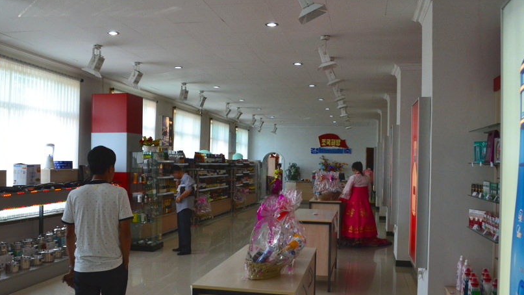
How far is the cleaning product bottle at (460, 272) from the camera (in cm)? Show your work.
Edges: (462, 255), (456, 289)
Real size ≈ 31.1 cm
Size in the image = √((462 - 456)² + (289 - 255)²) = 35 px
Focal length ≈ 450 px
Distance from the camera = focal length · real size / size in the image = 450 · 31.1 / 35 = 399.9 cm
